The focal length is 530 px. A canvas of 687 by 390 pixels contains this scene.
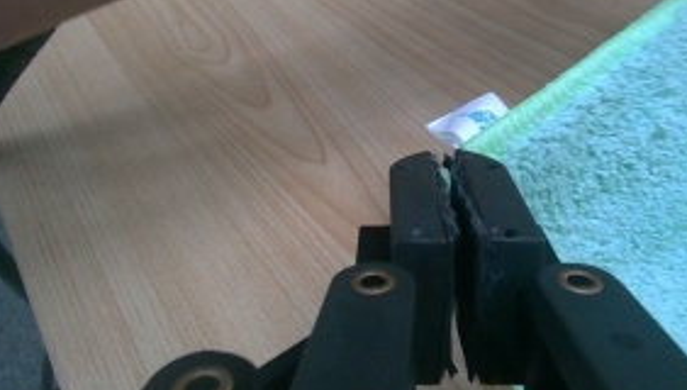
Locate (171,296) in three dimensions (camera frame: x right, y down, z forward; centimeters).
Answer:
(-5.2, 3.1, 16.9)

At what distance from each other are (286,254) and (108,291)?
5.6cm

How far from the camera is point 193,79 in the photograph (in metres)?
0.231

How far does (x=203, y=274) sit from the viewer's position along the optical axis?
172mm

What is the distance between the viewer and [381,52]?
0.729 feet

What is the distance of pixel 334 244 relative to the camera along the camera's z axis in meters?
0.170

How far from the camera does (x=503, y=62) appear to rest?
0.207 metres

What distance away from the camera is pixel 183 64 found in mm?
238

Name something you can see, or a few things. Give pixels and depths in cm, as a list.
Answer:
- white tag (468, 118): 19.1 cm

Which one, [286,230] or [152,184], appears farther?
[152,184]

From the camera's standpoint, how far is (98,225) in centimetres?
19.1

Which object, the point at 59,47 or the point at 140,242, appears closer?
the point at 140,242

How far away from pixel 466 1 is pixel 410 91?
6.4cm

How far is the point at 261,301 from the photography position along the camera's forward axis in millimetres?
163

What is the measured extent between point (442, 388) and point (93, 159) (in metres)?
0.154

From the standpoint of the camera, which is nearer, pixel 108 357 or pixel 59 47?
pixel 108 357

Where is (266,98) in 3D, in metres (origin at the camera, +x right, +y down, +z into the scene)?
(-0.030, -0.039, 0.216)

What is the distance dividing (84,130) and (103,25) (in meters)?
0.074
